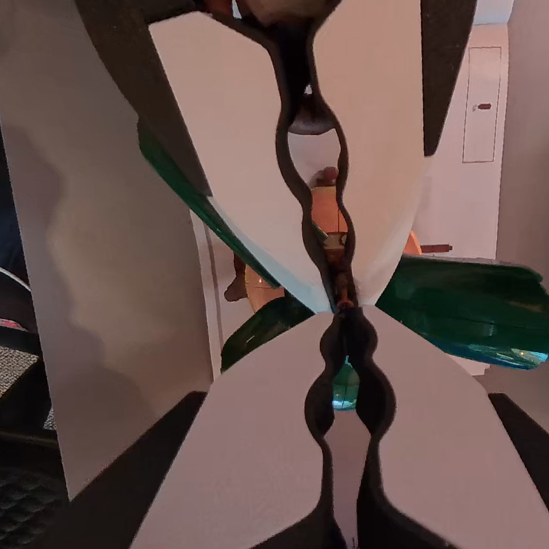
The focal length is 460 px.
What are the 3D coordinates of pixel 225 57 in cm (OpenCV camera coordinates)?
(-1.0, -5.0, 12.6)

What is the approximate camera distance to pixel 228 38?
0.125 m

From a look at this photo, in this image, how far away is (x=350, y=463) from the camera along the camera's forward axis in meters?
0.313

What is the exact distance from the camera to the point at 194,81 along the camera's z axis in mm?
129

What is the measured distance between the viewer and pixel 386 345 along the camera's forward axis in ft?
0.342

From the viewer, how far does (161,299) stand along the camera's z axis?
0.960 feet

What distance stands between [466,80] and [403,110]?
0.509 ft

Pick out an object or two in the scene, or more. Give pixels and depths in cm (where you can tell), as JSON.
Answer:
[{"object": "tan pot", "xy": [328, 213]}, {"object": "green leaf", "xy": [465, 315], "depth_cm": 13.3}]

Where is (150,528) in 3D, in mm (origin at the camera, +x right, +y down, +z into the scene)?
(-18, 38, 67)

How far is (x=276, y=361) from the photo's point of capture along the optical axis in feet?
0.336

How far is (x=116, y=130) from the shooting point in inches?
10.74

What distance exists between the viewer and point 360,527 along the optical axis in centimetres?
31.8
